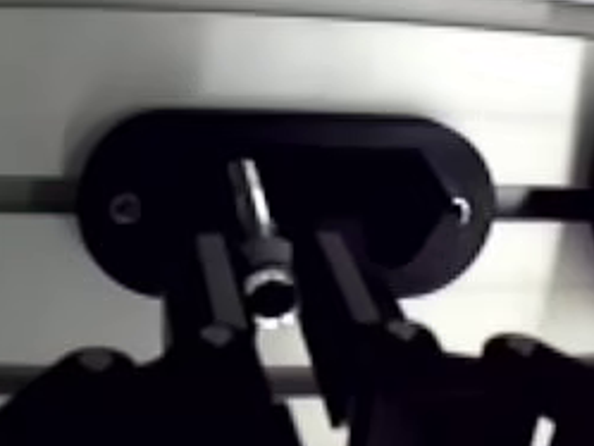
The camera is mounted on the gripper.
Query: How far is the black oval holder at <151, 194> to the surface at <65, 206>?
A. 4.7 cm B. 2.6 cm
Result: B
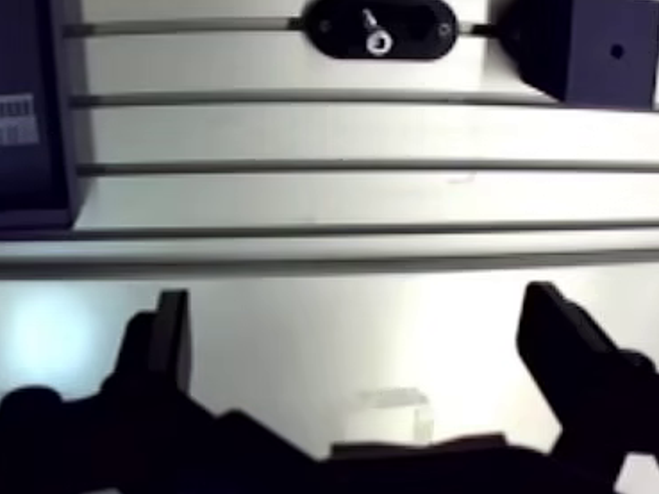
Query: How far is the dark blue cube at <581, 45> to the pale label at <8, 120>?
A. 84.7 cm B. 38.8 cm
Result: B
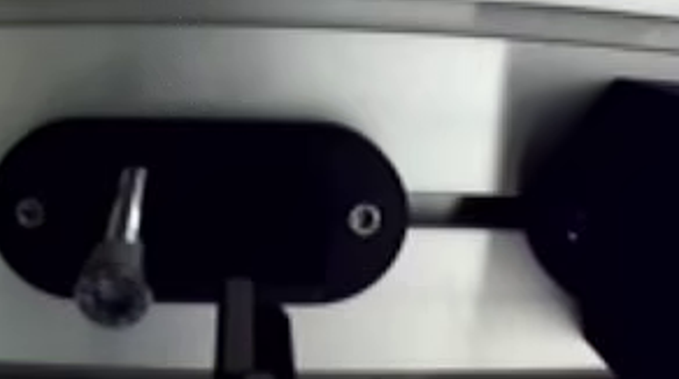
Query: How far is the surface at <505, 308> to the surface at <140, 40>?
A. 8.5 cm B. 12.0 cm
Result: B
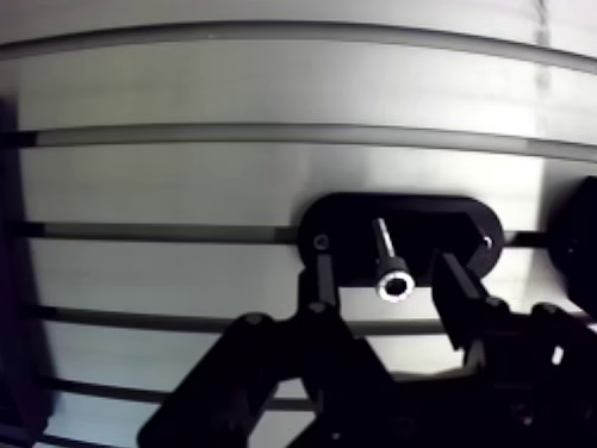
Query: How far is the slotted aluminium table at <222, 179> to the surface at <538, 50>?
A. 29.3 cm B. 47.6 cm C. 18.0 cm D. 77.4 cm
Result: C
